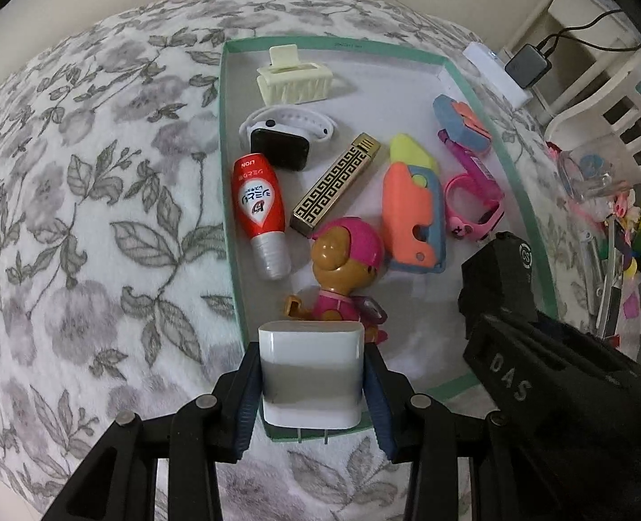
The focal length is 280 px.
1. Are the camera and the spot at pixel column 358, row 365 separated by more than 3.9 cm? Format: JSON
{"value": true}
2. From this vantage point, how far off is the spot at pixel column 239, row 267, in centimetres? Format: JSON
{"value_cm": 14.7}
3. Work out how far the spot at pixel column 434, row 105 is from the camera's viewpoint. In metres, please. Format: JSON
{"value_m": 0.200}
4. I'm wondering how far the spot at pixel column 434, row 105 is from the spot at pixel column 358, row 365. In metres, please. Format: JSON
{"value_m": 0.221}
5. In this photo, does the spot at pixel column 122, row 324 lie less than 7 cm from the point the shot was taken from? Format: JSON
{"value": false}
